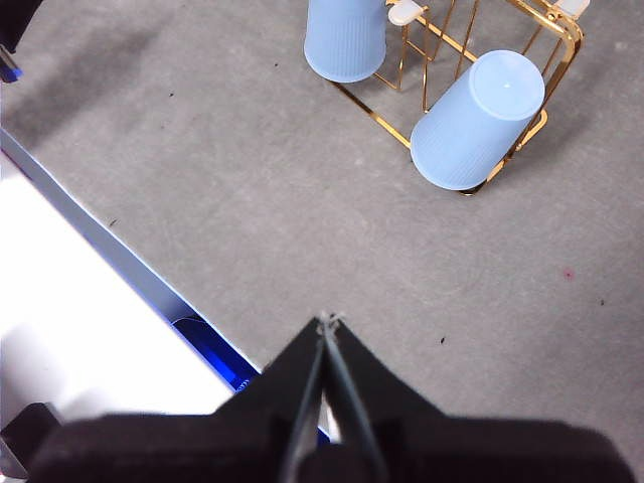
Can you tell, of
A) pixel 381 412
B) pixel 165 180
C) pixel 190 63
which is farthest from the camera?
pixel 190 63

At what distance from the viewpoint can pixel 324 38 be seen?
42.5 cm

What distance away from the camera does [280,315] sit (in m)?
0.431

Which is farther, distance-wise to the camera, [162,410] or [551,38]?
[551,38]

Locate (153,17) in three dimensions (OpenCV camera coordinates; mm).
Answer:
(-210, -265, 543)

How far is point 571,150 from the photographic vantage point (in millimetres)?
463

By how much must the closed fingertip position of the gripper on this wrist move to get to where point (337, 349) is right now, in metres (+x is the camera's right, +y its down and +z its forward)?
(0.001, -0.004, -0.016)

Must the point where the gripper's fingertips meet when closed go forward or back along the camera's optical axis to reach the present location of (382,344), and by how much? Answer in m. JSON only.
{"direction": "forward", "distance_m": 0.295}

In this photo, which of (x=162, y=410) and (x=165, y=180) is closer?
(x=162, y=410)

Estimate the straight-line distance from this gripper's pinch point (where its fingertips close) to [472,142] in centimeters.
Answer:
27.0

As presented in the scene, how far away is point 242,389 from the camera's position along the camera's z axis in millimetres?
87

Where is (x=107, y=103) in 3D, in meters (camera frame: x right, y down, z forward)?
(-0.250, -0.154, 0.511)

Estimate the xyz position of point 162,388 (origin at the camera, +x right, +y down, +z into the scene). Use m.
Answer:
(-0.152, 0.136, 0.415)

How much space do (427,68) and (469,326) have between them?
28.0 centimetres

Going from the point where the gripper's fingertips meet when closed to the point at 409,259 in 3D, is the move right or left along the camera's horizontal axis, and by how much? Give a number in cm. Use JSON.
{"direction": "right", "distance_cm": 7.6}

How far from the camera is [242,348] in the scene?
1.386ft

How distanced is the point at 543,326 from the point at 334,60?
1.046 feet

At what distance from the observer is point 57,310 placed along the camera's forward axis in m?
0.441

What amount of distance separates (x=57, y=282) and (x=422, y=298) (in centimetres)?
35.6

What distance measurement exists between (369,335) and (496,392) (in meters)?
0.120

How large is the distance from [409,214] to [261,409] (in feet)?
1.272

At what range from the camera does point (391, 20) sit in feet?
1.152

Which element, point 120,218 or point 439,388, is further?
point 120,218

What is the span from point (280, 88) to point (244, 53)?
6.4 centimetres

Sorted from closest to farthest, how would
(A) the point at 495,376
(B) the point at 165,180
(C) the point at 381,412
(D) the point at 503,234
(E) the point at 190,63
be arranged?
1. (C) the point at 381,412
2. (A) the point at 495,376
3. (D) the point at 503,234
4. (B) the point at 165,180
5. (E) the point at 190,63

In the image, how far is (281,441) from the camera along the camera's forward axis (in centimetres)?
6.6

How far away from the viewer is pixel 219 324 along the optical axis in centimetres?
43.1
